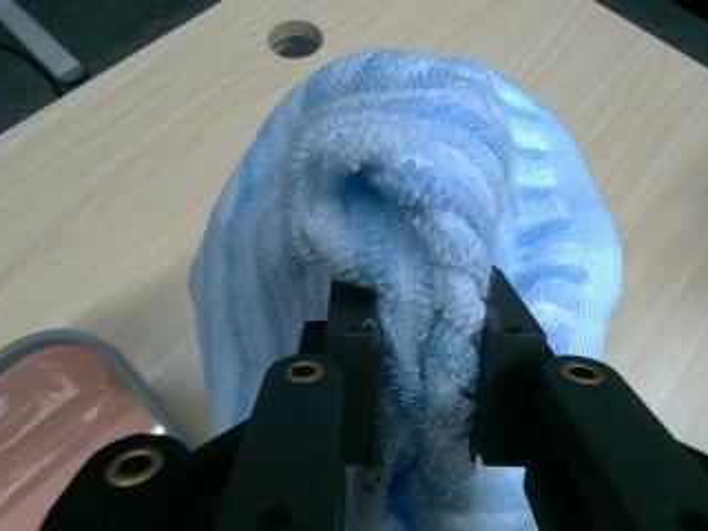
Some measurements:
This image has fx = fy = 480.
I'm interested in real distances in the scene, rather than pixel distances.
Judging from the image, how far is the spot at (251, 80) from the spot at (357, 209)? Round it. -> About 0.37 m
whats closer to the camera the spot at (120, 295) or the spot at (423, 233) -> The spot at (423, 233)
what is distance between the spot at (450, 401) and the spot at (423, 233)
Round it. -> About 0.03 m
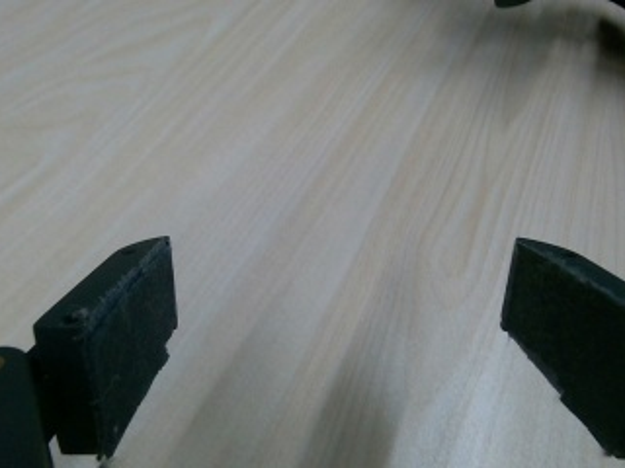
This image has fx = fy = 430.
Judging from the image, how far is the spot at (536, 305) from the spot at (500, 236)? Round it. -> About 0.09 m
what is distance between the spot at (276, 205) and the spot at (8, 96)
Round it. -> About 0.13 m
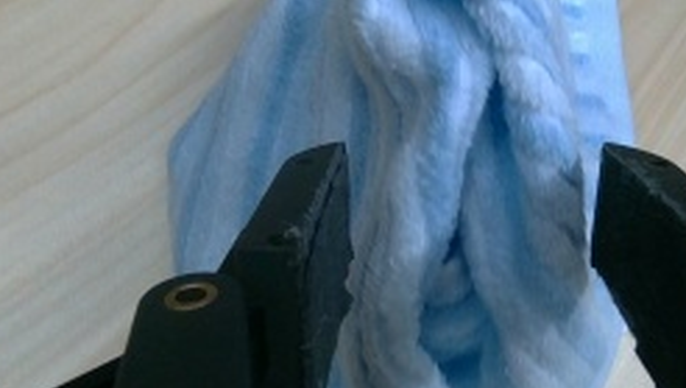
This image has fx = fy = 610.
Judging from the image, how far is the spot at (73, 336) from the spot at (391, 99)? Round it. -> About 0.14 m
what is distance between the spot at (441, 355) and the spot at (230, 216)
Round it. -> About 0.08 m
